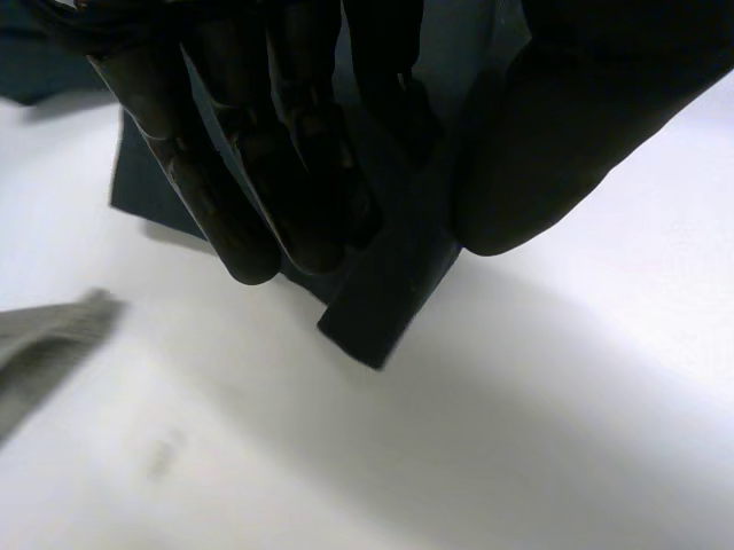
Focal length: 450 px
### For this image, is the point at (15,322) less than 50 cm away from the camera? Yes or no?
Yes

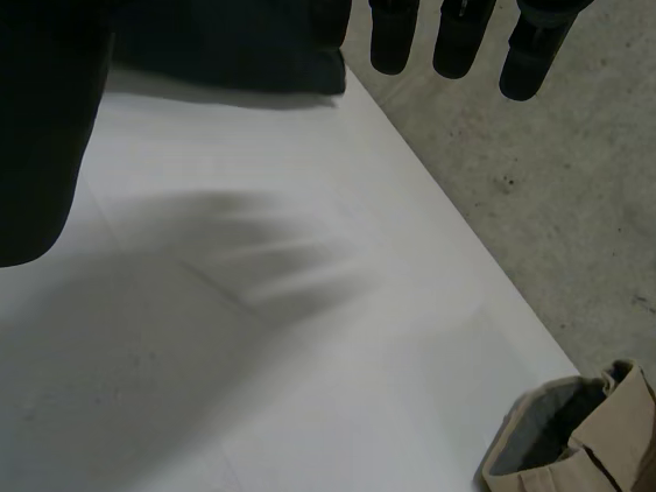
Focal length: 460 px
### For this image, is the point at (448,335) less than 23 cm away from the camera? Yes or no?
No

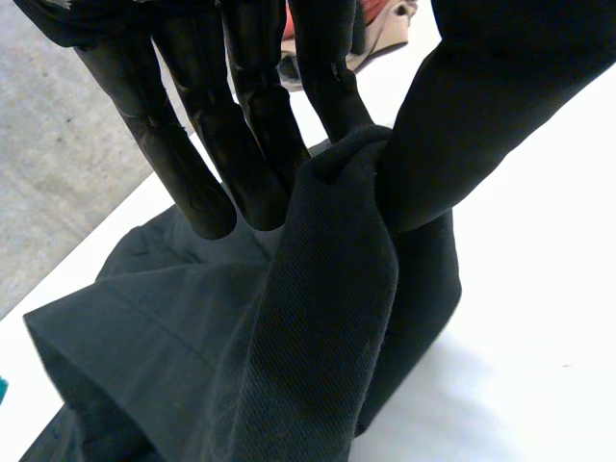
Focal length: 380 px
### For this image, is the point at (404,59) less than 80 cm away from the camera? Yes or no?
Yes

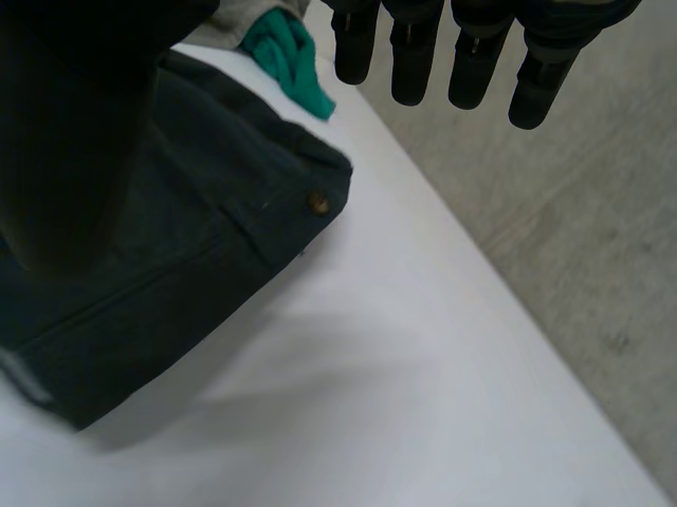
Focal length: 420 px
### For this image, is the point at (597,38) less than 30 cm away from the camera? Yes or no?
No

